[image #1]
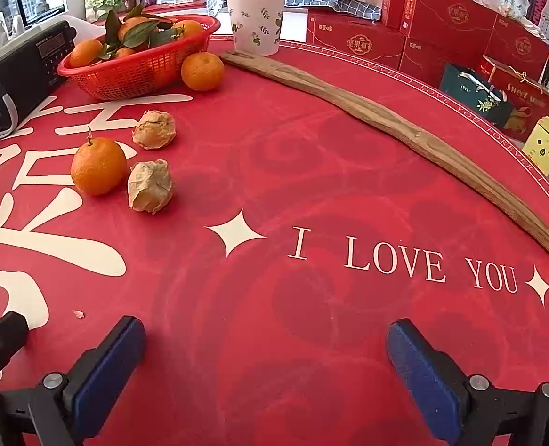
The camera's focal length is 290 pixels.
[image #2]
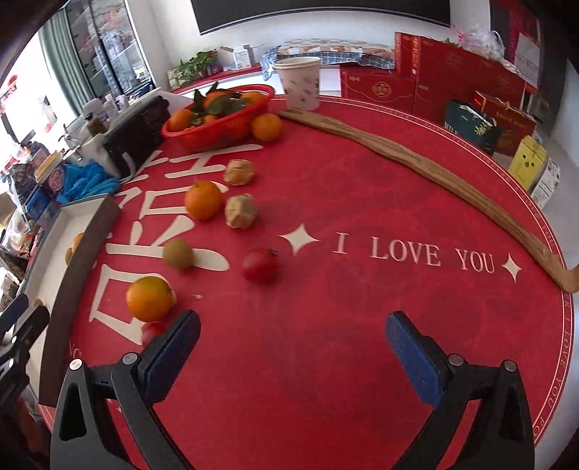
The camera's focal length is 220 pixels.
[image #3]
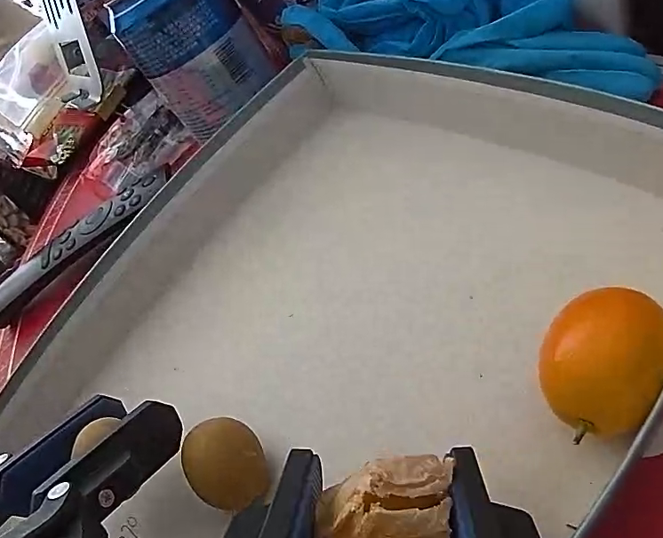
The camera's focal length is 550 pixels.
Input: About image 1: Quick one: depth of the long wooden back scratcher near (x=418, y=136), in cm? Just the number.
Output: 19.1
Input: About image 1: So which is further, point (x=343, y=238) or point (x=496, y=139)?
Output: point (x=496, y=139)
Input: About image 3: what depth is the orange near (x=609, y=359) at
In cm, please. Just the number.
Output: 10.8
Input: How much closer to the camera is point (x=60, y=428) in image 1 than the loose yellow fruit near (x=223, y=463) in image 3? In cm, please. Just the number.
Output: 10.7
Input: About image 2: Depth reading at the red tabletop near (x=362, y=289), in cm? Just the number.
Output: 14.0
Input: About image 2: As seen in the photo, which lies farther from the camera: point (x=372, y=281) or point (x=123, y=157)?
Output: point (x=123, y=157)
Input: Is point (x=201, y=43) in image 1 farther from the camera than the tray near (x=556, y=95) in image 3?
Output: yes
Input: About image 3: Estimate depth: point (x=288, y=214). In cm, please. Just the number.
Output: 23.6
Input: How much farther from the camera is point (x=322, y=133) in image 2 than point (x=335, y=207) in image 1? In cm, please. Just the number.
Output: 10.0
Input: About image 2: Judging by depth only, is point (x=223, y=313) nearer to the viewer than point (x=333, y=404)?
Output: no
